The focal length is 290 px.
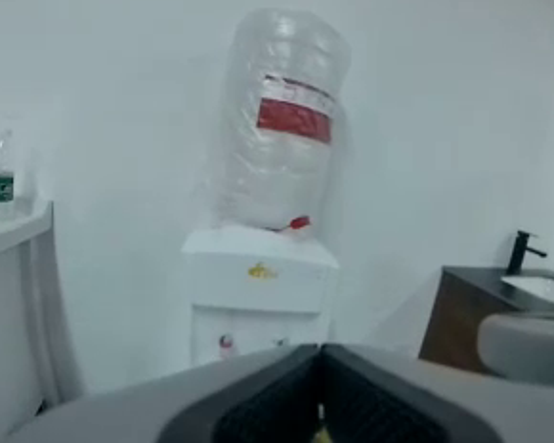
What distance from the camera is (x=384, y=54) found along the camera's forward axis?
2.368 feet

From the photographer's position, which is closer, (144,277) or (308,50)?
(308,50)

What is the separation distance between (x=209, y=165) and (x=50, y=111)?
426 mm

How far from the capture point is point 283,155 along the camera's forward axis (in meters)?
0.50

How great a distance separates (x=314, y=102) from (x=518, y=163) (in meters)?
0.99

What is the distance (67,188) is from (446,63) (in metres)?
1.16

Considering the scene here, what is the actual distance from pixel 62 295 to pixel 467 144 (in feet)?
4.34

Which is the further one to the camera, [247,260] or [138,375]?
[138,375]

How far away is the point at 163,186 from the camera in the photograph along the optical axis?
0.68m

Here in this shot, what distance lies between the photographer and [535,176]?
0.95 meters

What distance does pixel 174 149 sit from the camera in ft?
2.20

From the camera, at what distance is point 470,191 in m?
0.88

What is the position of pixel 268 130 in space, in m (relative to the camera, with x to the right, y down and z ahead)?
(-0.017, -0.157, 0.484)

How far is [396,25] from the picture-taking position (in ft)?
2.32

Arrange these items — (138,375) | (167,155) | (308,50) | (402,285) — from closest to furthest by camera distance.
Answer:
1. (308,50)
2. (167,155)
3. (138,375)
4. (402,285)

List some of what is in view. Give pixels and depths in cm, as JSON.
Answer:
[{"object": "dispenser", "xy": [253, 298], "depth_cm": 50.0}]

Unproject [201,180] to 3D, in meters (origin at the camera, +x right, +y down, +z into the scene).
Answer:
(-0.186, -0.100, 0.699)

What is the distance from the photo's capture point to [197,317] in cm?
50.5
